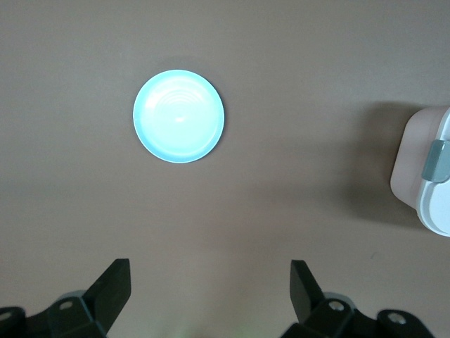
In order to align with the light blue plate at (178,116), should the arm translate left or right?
Left.
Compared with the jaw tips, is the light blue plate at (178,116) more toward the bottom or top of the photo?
Top.
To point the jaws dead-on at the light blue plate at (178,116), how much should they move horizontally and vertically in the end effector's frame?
89 millimetres to the left and 141 millimetres up.
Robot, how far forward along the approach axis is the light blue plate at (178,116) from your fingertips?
About 409 millimetres.
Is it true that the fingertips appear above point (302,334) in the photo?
Yes.
